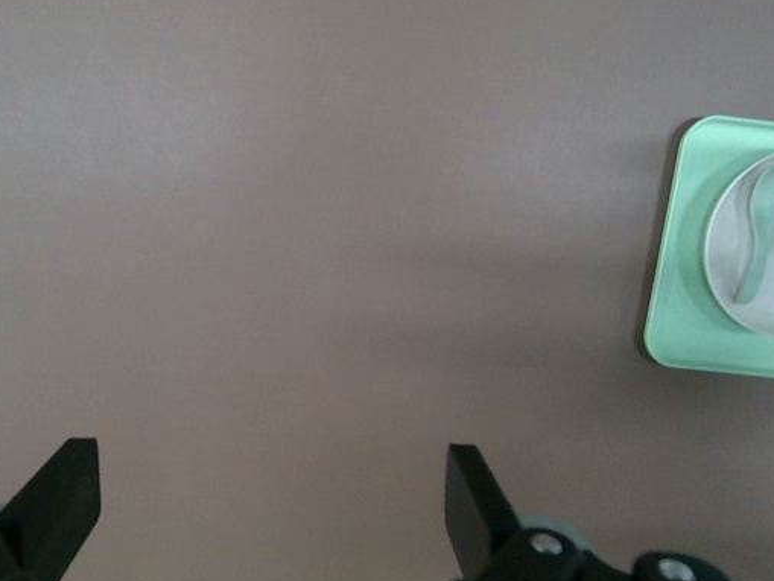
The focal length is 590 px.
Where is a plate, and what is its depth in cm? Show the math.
Location: (732, 241)
Opposite edges: (747, 168), (747, 329)
Size in the image = 329 - 168 = 161 px
Physical size ≈ 16.5 cm
Depth = focal length * physical size / size in the image = 590 * 16.5 / 161 = 60.5 cm
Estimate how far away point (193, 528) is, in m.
0.64
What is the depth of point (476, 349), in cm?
62.4
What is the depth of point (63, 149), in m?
0.59
